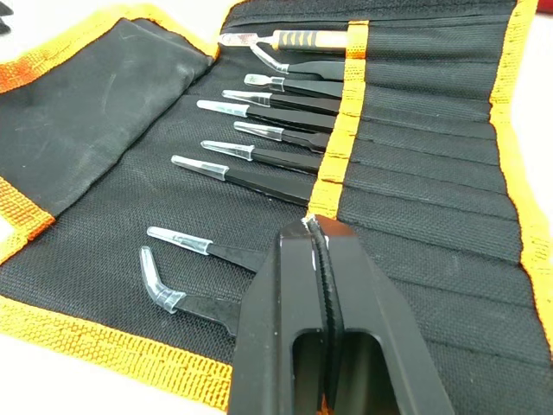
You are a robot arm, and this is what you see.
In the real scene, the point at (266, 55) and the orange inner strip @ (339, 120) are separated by 6.4 cm, point to point.
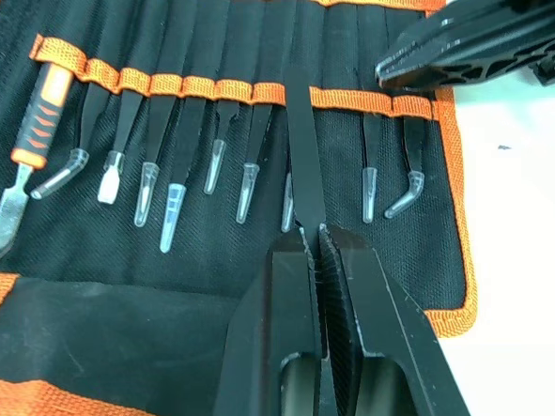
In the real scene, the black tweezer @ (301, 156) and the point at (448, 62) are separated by 7.7 cm, point to point.
